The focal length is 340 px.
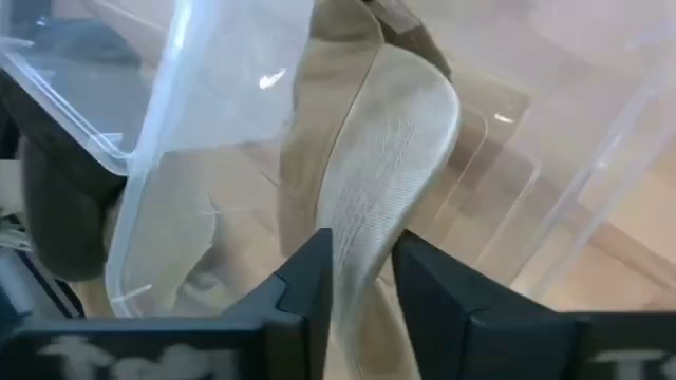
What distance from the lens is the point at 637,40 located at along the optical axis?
21.1cm

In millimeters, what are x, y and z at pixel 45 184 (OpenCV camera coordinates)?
(-250, -5, 291)

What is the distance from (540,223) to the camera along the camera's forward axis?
0.245 metres

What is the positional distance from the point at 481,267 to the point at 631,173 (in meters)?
0.115

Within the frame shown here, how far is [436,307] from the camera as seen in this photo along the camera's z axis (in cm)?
7.2

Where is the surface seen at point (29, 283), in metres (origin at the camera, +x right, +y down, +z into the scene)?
(-2.142, 0.649, 2.365)

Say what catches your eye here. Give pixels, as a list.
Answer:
- tan hat [386, 158]

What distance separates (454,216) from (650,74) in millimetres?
149

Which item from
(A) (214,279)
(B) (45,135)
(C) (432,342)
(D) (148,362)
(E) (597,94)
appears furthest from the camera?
(A) (214,279)

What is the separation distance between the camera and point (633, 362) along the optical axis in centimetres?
3.5

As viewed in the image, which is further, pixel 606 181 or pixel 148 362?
pixel 606 181

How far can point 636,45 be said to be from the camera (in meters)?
0.211

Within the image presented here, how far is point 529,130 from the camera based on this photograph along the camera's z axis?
0.241 meters

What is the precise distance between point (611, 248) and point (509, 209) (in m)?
0.067

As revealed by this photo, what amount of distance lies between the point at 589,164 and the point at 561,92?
2.05 inches

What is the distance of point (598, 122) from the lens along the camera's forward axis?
224 millimetres

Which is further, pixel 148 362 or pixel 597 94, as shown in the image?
pixel 597 94

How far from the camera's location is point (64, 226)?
12.07 inches
